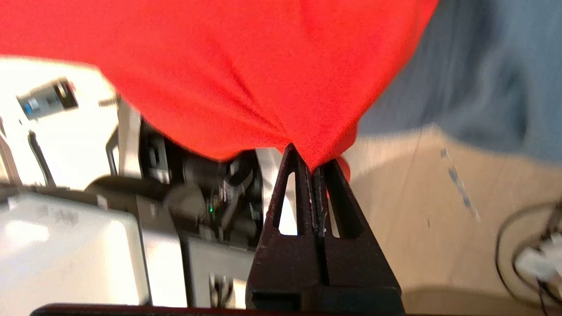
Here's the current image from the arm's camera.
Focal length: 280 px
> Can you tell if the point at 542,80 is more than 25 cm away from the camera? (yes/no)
No
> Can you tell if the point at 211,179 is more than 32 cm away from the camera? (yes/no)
Yes
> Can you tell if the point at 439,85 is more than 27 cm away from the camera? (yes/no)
No
